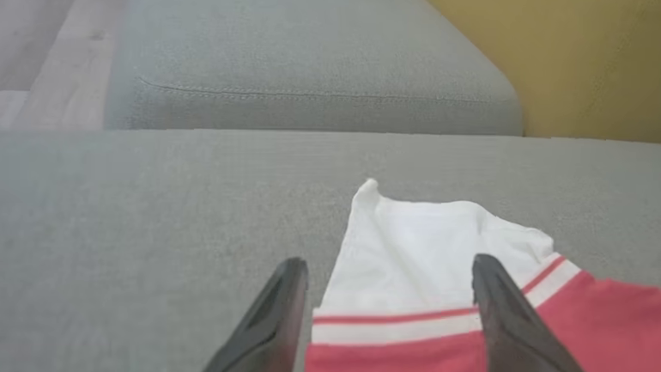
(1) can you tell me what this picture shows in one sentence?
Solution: a gripper's two dark fingers are over a red and white piece of cloth lying on a grey surface, with a grey cushioned piece and something yellow behind it.
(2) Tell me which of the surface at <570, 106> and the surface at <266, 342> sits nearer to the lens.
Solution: the surface at <266, 342>
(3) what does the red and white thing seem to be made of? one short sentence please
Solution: it looks like it's made of soft fabric.
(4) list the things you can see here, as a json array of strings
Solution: ["red and white cloth", "grey fabric surface", "grey cushioned piece", "yellow upholstered piece", "light wood-look floor", "two dark gripper fingers"]
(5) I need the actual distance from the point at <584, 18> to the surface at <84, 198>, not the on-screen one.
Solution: 62.3 centimeters
